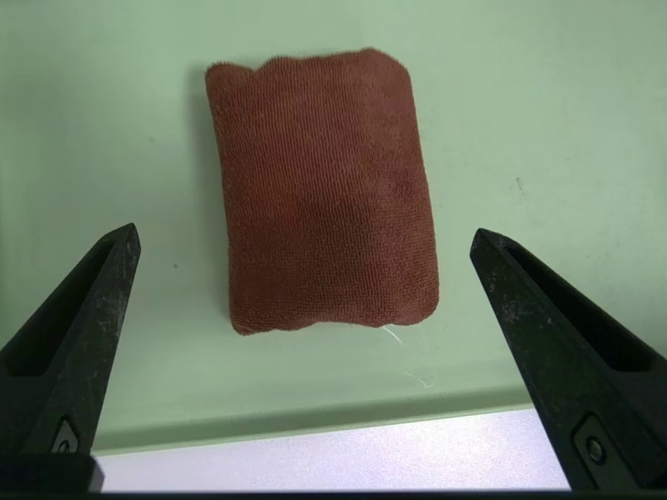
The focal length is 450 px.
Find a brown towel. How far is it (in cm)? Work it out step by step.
Pixel: (327, 202)
Edge pixels: (309, 58), (337, 320)
Apparent size = √((337 - 309)² + (320 - 58)²) = 263 px
Actual size ≈ 10.6 cm
Depth = focal length × actual size / apparent size = 450 × 10.6 / 263 = 18.1 cm
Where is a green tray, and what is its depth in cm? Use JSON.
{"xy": [558, 98], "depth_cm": 23.3}
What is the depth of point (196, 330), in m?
0.223
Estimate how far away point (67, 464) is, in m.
0.057
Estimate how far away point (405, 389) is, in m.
0.229
